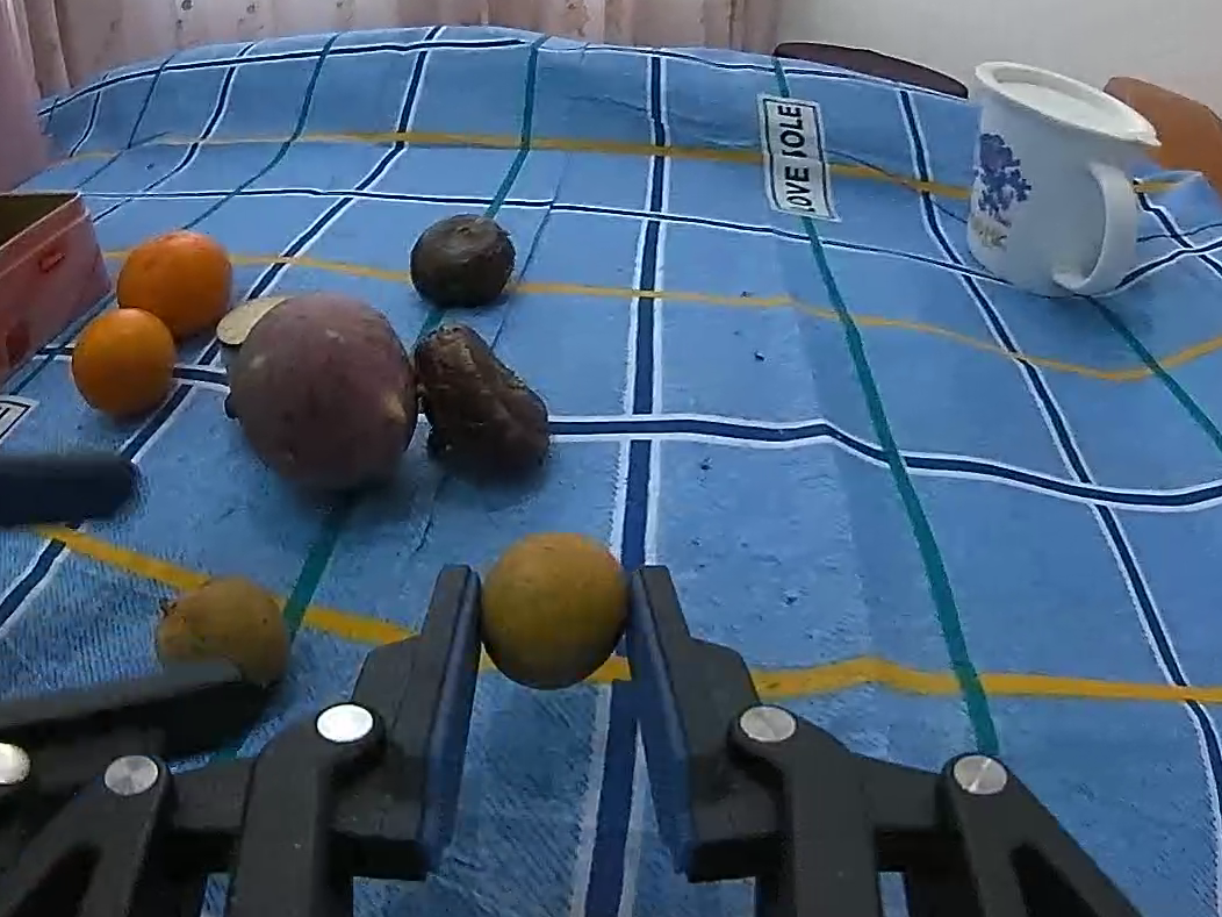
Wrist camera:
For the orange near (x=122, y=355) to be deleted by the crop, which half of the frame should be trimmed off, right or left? Left.
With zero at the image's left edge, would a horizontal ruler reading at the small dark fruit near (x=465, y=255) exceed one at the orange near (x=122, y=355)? Yes.
